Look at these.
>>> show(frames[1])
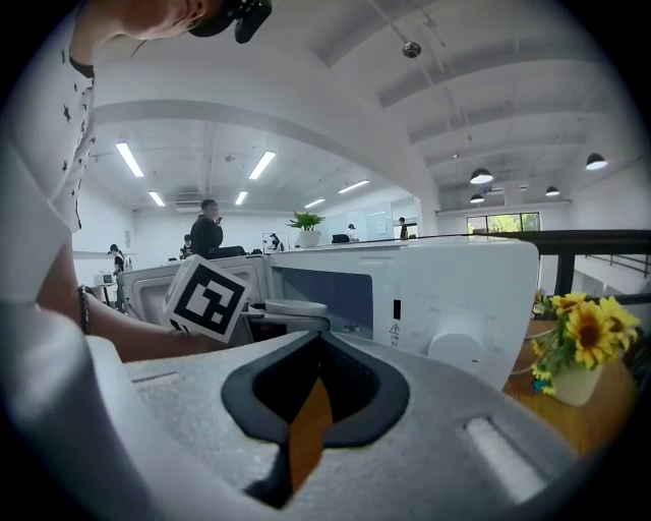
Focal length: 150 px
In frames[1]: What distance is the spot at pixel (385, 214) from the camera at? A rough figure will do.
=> 4.6 m.
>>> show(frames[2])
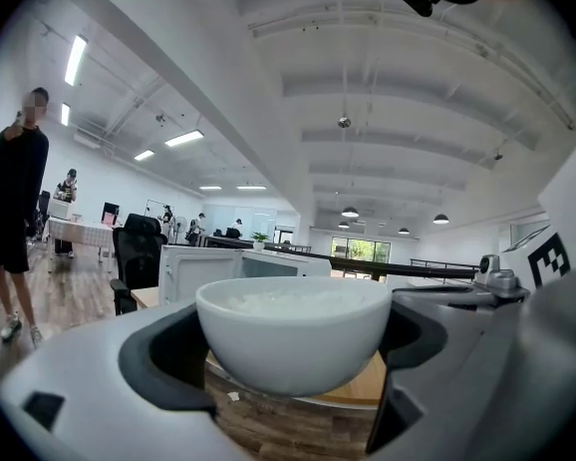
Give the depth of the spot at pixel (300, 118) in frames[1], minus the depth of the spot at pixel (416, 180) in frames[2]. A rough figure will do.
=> -2.4 m.
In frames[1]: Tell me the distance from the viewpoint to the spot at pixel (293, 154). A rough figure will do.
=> 3.3 m.
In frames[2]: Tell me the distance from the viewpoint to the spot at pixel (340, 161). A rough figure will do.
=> 4.0 m.
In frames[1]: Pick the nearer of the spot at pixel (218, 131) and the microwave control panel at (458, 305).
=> The microwave control panel at (458, 305).
